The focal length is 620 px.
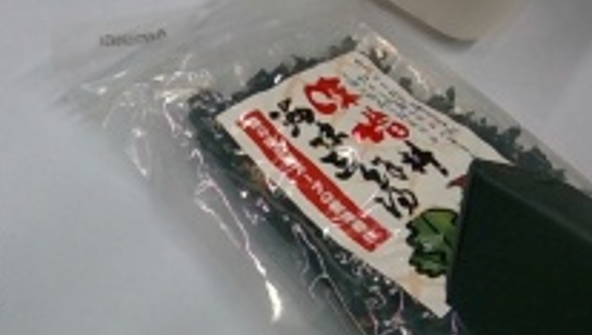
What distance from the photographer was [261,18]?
0.34 meters

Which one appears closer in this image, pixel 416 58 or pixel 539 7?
pixel 416 58

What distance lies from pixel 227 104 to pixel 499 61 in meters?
0.18

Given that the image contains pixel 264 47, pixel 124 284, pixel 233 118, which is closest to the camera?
pixel 124 284

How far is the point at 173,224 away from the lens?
0.805ft

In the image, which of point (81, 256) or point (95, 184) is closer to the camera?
point (81, 256)

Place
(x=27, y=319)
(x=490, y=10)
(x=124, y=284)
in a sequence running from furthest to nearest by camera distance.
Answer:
(x=490, y=10) > (x=124, y=284) > (x=27, y=319)

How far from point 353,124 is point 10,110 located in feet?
0.50

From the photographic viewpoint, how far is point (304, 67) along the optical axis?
32.0 cm

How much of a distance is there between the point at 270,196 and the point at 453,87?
134mm

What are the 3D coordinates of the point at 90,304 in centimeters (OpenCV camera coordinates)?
(-7.4, 4.9, 21.2)

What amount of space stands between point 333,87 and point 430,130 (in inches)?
1.89

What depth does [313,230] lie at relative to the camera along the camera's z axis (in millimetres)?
248

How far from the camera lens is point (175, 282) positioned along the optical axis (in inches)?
9.03

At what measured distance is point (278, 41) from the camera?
1.092ft

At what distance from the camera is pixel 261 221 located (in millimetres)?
249

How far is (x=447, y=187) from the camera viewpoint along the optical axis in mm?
274

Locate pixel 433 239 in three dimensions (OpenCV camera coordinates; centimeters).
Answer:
(5.2, 2.8, 25.2)

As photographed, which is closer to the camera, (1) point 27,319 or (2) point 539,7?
(1) point 27,319

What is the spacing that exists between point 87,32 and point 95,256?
13.2 centimetres

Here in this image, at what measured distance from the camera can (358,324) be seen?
0.23 metres

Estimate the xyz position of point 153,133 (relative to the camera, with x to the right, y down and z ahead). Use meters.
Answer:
(-0.064, -0.015, 0.272)

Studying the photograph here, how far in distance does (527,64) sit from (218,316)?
26.3 cm
